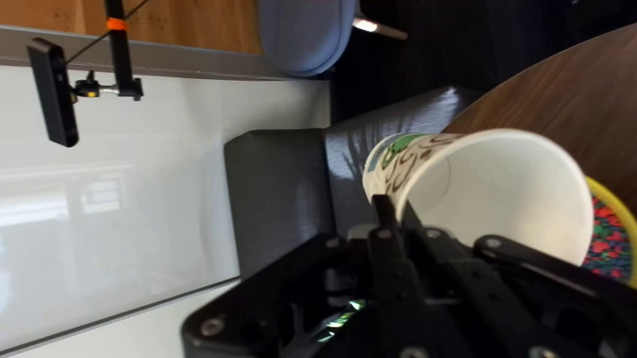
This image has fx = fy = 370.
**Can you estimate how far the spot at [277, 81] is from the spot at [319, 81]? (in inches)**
Roughly 11.2in in a straight line.

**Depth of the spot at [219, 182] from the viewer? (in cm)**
179.3cm from the camera.

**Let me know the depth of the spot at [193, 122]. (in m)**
The camera is 1.737m from the spot at [193, 122].

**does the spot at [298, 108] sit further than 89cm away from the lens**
Yes

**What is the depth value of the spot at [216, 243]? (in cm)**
Looks like 177.4cm.

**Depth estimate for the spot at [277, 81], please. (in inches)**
The spot at [277, 81] sits about 79.6in away.

